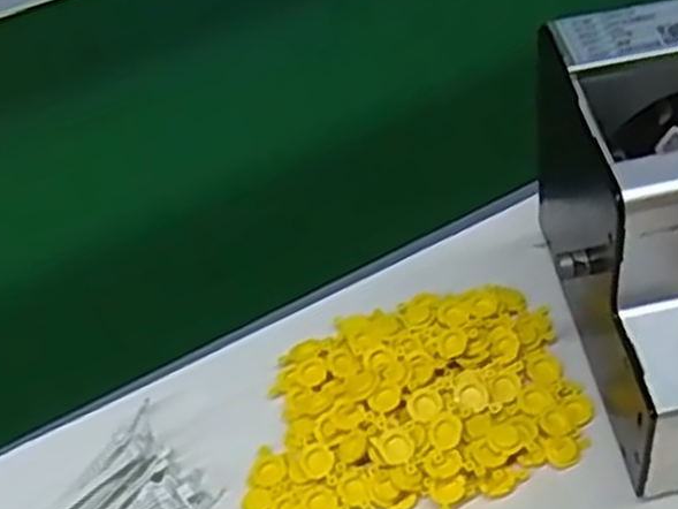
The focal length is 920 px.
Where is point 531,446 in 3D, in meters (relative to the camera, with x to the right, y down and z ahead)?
(0.093, 0.092, 0.430)

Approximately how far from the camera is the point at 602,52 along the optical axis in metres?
0.403

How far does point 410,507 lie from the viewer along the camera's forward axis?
424mm

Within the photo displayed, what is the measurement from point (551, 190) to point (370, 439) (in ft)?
0.565

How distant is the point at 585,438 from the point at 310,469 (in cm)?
13.4

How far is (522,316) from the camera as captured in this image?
48.8 cm

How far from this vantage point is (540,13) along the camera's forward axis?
1040 millimetres

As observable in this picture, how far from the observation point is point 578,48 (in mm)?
404

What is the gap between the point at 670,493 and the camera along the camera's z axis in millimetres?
406

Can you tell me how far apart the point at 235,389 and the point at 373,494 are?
105mm

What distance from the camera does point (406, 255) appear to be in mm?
561

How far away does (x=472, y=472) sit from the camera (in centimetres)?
42.2

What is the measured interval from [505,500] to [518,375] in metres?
0.066

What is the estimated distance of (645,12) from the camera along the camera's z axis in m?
0.414

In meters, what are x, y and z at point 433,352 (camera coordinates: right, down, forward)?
(0.050, 0.050, 0.466)

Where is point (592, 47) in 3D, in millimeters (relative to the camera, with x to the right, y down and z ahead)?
(114, -92, 405)
